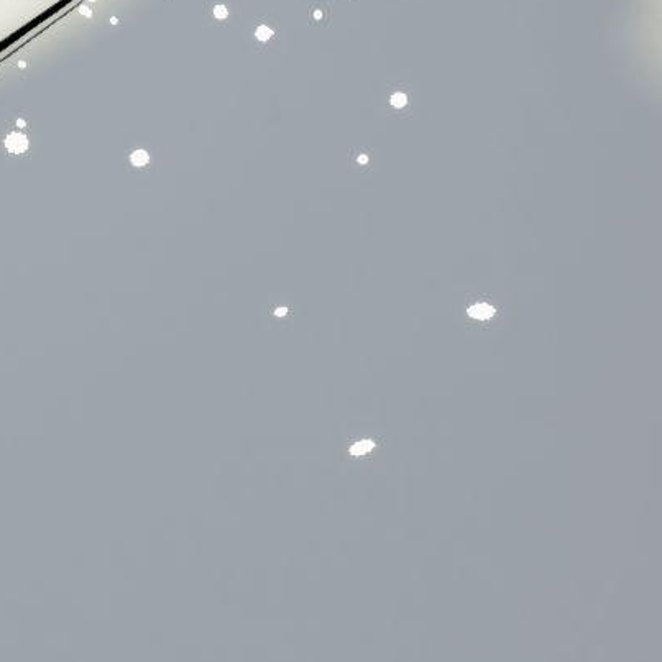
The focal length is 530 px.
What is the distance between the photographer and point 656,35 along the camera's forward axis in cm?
628

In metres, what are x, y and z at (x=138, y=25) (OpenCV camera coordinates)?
(-4.56, -7.26, 11.43)

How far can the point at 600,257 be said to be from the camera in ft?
14.1

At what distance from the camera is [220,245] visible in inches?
214

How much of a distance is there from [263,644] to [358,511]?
87 cm

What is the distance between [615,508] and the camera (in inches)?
126

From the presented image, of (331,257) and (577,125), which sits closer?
(331,257)

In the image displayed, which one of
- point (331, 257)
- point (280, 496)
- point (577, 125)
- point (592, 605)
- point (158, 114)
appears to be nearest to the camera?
point (592, 605)

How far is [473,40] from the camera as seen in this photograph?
7244 millimetres

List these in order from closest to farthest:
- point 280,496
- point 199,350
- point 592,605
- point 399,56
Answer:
point 592,605 < point 280,496 < point 199,350 < point 399,56

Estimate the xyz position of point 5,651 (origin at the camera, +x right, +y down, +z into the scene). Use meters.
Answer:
(-1.99, 1.92, 3.39)

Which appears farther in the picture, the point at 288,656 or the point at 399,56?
the point at 399,56

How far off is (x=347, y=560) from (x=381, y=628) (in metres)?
0.38

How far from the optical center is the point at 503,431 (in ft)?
11.8

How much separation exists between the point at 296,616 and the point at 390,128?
16.9 feet

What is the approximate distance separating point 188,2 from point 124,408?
455 inches

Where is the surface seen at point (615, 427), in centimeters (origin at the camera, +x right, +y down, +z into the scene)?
(176, 57, 346)

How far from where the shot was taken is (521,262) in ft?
14.6

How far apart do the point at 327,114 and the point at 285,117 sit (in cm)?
63

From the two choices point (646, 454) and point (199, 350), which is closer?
point (646, 454)

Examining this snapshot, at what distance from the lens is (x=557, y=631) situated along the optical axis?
9.55 ft

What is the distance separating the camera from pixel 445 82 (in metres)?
6.62

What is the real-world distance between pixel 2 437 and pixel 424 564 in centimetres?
351
